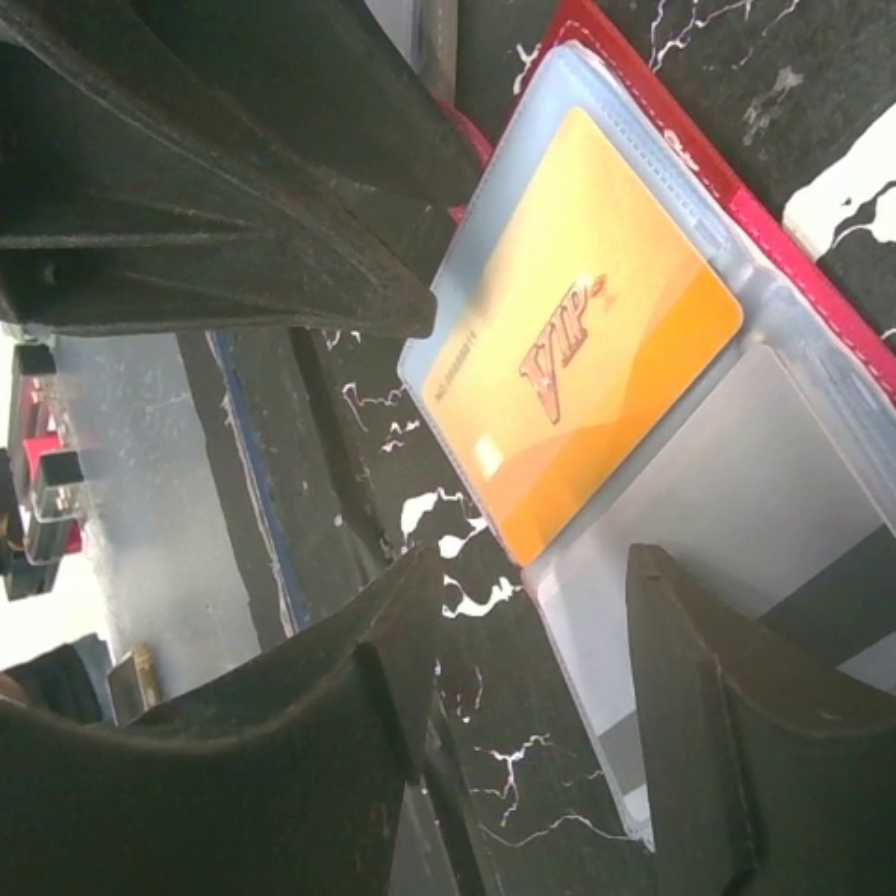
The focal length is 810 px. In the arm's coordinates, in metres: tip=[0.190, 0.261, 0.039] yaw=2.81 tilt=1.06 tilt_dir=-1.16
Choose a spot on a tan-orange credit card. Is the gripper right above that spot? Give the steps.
Tan-orange credit card: pixel (600, 318)
Spot straight below the gripper: (613, 539)
Offset right in the image ~ -0.001 m
Offset up in the image ~ 0.044 m
Image right, in the arm's axes = (cos(yaw), sin(yaw)) = (cos(2.81), sin(2.81)) = (-0.946, 0.326)
Image up, in the arm's axes = (-sin(yaw), cos(yaw)) = (-0.326, -0.946)
Move = offset right * image right + offset up * image up = -0.001 * (-0.946, 0.326) + 0.044 * (-0.326, -0.946) = (-0.013, -0.042) m
Target = tip + move = (0.190, 0.261) + (-0.013, -0.042) = (0.177, 0.219) m
Distance to move = sqrt((-0.013)**2 + (-0.042)**2) = 0.044 m
Lined up (within 0.02 m)? 0.044 >= 0.02, so no
